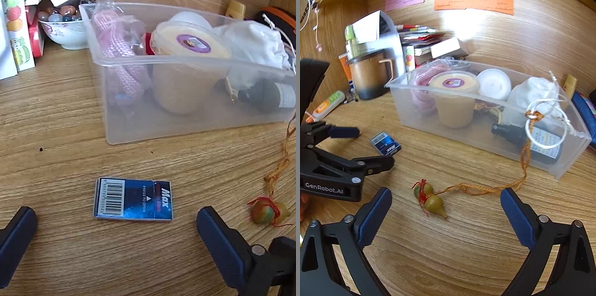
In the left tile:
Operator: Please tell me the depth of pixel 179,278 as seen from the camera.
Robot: Pixel 179,278 sits about 10 cm away.
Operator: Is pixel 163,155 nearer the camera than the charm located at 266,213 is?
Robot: No
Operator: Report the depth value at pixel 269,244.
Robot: Maybe 12 cm.
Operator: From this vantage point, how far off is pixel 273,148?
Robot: About 18 cm from the camera.
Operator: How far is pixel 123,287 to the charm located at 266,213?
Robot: 11 cm
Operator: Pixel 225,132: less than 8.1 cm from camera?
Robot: No
